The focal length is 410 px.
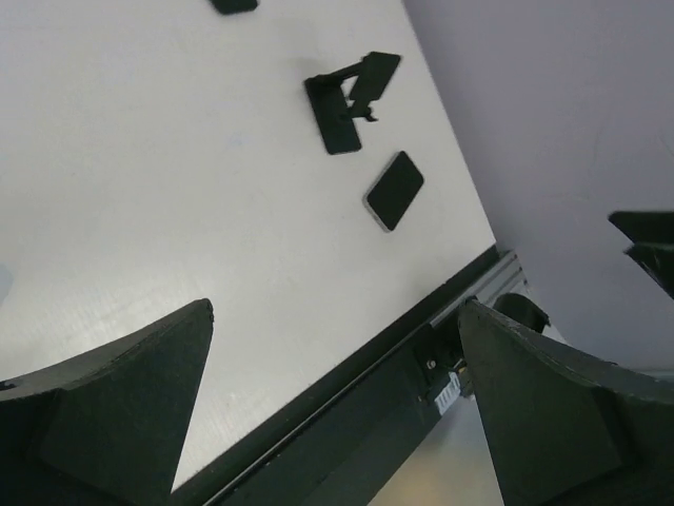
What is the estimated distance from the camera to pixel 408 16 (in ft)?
2.638

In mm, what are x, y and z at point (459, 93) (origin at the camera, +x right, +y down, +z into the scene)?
(248, -343, 849)

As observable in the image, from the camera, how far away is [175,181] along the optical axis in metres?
0.437

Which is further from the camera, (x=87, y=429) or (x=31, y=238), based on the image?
(x=31, y=238)

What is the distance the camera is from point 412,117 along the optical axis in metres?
0.744

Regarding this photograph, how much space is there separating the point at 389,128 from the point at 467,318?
1.991ft

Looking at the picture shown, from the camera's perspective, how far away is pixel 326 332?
527 mm

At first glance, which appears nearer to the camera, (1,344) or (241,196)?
(1,344)

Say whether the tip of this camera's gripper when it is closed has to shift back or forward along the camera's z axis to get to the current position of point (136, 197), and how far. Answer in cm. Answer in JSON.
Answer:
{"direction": "forward", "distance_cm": 25.8}

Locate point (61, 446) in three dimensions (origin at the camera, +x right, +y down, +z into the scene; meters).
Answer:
(-0.047, 0.031, 0.068)

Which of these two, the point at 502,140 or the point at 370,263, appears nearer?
the point at 370,263

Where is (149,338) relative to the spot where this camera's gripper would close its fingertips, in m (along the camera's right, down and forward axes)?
(-0.046, 0.003, -0.047)

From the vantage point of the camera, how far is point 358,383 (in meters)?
0.544

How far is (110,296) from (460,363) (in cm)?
52.1

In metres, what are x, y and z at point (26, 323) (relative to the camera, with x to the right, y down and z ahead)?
(-0.255, 0.052, 0.332)

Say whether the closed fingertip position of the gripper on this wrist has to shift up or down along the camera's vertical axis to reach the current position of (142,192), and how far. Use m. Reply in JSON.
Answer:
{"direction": "up", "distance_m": 0.085}

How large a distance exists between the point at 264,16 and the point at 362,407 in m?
0.543

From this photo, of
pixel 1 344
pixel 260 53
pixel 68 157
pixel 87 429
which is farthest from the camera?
pixel 260 53

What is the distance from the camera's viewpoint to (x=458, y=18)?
801 mm

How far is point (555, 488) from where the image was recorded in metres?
0.083

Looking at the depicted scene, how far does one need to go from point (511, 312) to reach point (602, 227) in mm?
335

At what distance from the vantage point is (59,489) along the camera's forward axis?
71mm

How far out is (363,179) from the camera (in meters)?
0.628

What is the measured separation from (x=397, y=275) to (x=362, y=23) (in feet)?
1.429

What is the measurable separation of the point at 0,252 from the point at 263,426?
293 mm

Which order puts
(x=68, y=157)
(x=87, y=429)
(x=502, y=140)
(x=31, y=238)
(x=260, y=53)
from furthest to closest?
(x=502, y=140) > (x=260, y=53) > (x=68, y=157) > (x=31, y=238) > (x=87, y=429)

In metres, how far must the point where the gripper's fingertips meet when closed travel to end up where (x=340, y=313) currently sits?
0.402
